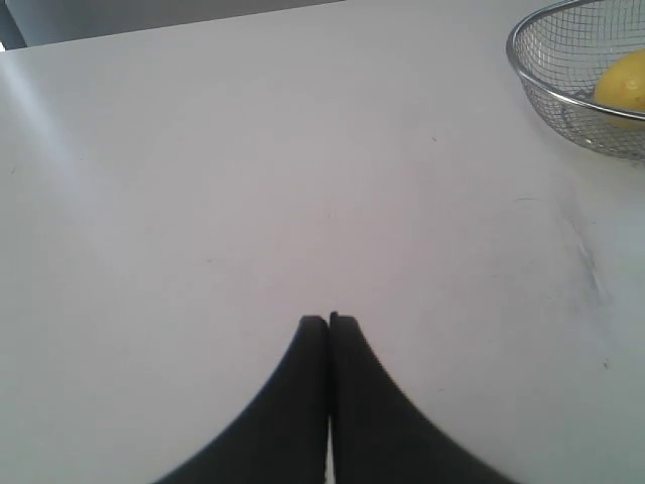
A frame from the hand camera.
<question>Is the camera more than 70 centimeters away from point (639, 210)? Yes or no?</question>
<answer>no</answer>
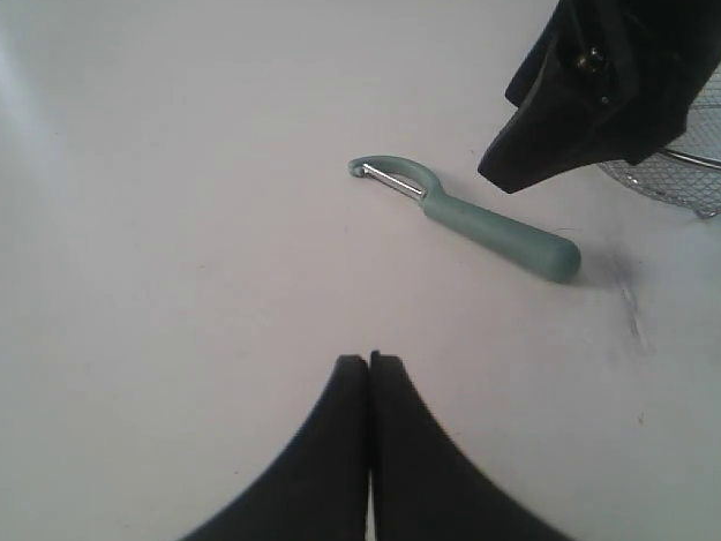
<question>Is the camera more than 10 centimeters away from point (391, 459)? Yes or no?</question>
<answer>no</answer>
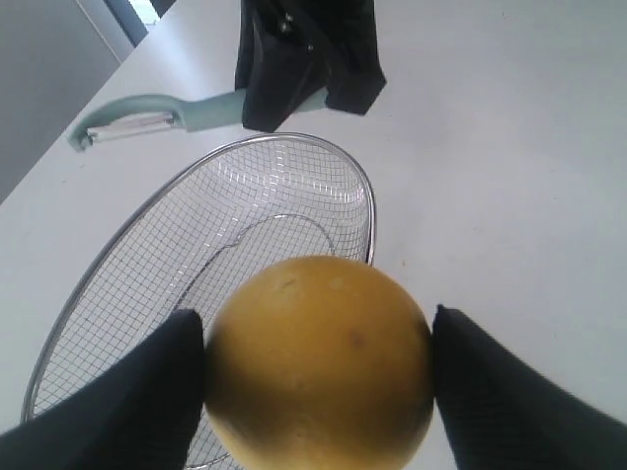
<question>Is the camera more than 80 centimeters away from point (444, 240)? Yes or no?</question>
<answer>no</answer>
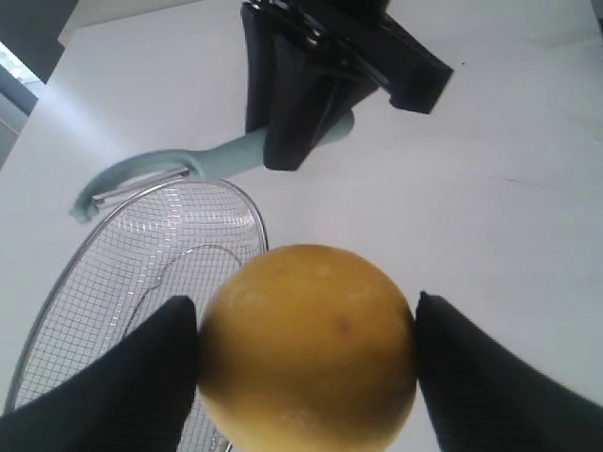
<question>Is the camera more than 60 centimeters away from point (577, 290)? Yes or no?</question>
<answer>no</answer>
